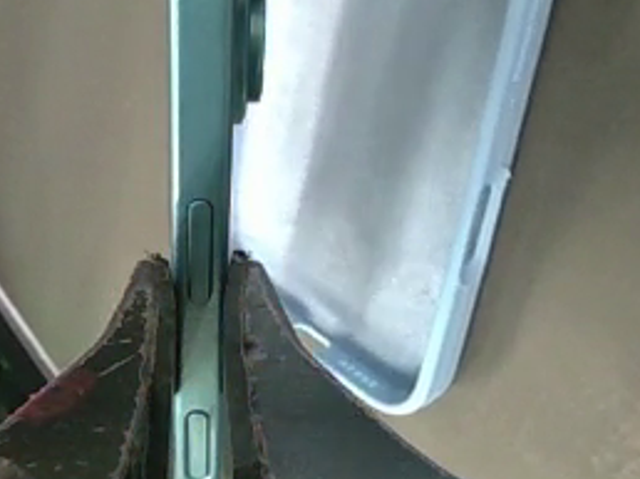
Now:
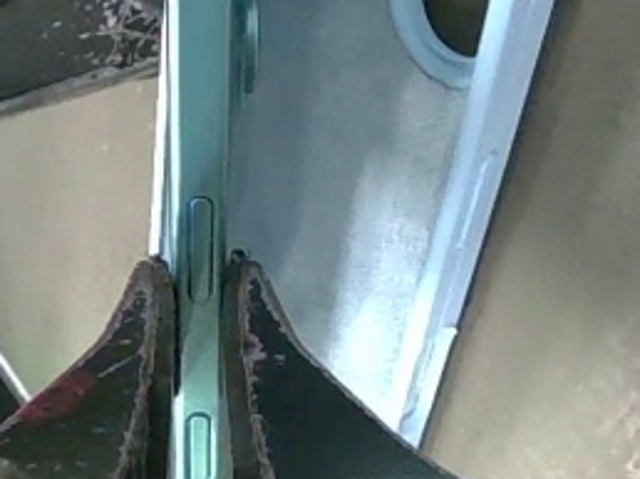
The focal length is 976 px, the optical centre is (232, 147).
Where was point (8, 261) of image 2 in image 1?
[43, 226]
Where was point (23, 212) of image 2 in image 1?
[68, 173]
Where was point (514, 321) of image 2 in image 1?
[576, 223]
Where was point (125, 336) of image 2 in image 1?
on the gripper
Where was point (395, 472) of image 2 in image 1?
on the gripper
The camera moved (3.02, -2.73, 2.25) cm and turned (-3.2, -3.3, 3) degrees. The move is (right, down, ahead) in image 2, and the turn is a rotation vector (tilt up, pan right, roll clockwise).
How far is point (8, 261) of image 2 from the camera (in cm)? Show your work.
Same point in image 1: (43, 226)
Lens distortion: small
Without the rotation = (43, 226) rotated by (3.2, 3.3, -3) degrees = (104, 179)
Parallax in x = 104 - 8 = 96 px
Pixels from centre = 104 - 232 = -128 px
Depth = (focal length * move right - pixels from centre * move ahead) / parallax = (976 * 3.02 - (-128) * 2.25) / 96 = (2947.52 - (-288)) / 96 = 3235.52 / 96 = 33.7 cm
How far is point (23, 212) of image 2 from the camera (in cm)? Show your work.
Same point in image 1: (68, 173)
Lens distortion: small
Without the rotation = (68, 173) rotated by (3.2, 3.3, -3) degrees = (125, 126)
Parallax in x = 125 - 23 = 102 px
Pixels from centre = 125 - 232 = -107 px
Depth = (focal length * move right - pixels from centre * move ahead) / parallax = (976 * 3.02 - (-107) * 2.25) / 102 = (2947.52 - (-240.75)) / 102 = 3188.27 / 102 = 31.3 cm
